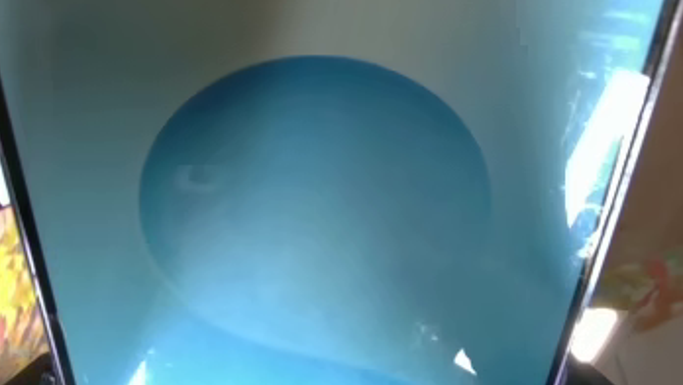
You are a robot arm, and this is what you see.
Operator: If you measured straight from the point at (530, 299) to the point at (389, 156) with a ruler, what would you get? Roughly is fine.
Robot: 1 inch
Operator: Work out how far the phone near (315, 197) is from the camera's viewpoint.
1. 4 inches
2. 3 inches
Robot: 2
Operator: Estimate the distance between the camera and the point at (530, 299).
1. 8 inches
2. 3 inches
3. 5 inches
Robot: 2
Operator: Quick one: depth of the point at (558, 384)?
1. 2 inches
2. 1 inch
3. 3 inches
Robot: 3
